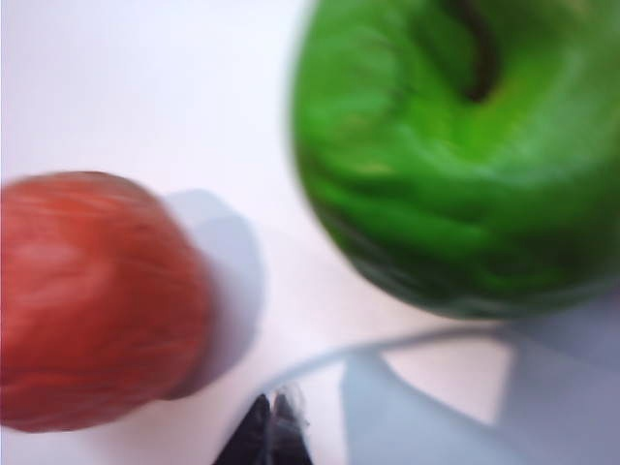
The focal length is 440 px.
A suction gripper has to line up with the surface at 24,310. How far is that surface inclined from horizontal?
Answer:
28°
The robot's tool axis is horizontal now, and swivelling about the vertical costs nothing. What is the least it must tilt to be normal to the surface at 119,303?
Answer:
24°
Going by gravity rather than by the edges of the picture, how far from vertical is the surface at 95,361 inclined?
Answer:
27°
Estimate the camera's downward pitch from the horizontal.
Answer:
67°
